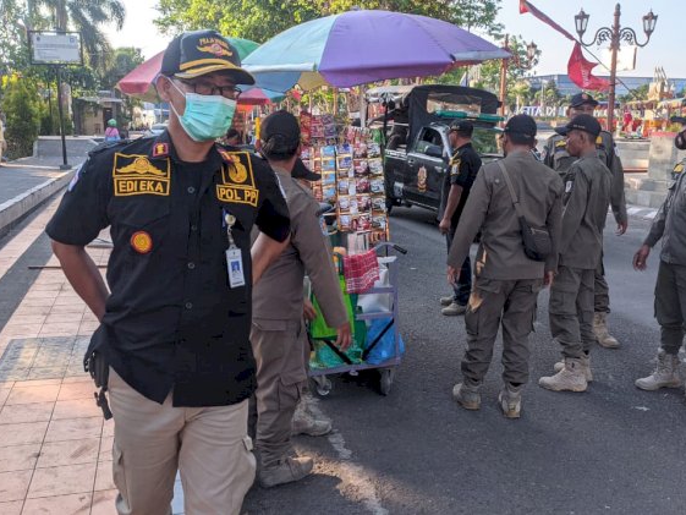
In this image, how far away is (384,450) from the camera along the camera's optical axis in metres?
3.82

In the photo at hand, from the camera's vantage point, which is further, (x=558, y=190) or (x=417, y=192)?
(x=417, y=192)

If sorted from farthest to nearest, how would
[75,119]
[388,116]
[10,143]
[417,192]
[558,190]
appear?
[75,119]
[10,143]
[388,116]
[417,192]
[558,190]

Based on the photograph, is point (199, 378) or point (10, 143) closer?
point (199, 378)

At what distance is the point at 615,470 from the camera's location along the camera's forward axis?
362 cm

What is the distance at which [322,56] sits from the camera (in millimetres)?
4853

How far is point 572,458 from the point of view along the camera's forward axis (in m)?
3.76

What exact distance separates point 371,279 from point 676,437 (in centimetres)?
210

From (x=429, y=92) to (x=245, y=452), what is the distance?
13186 millimetres

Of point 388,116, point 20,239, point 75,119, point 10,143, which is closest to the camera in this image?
point 20,239

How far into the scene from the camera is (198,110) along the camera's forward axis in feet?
6.94

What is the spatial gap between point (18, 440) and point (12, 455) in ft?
0.55

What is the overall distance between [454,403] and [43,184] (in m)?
13.5

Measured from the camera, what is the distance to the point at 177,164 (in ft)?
6.88

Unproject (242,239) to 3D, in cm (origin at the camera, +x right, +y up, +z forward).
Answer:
(-33, 6, 219)

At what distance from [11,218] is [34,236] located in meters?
0.85

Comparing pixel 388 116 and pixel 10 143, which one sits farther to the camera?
pixel 10 143

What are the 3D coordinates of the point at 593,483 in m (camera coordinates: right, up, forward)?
(1.32, -1.19, 3.48)

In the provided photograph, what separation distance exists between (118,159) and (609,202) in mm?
4151

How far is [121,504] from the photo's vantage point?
2245 mm

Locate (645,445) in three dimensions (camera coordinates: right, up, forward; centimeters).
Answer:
(179, -111, 391)

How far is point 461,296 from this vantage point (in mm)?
6654

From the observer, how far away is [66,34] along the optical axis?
20463 millimetres
